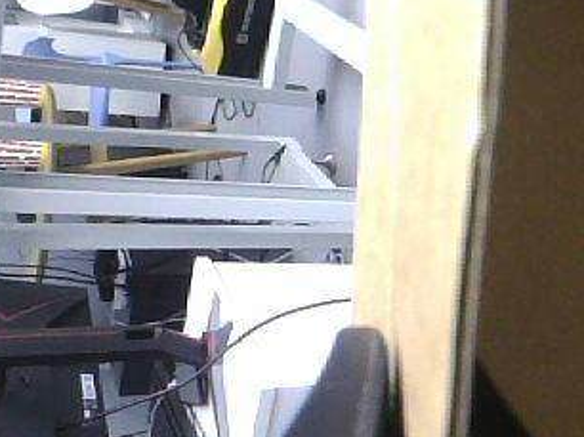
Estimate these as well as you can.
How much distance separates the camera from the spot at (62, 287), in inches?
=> 54.9 inches, roughly.
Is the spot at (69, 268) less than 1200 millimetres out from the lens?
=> no
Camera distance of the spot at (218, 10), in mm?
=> About 2317 millimetres.
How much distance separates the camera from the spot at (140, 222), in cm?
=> 144.7 centimetres from the camera.
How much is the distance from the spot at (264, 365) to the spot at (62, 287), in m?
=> Straight line: 0.382 metres.
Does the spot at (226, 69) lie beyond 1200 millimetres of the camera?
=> yes
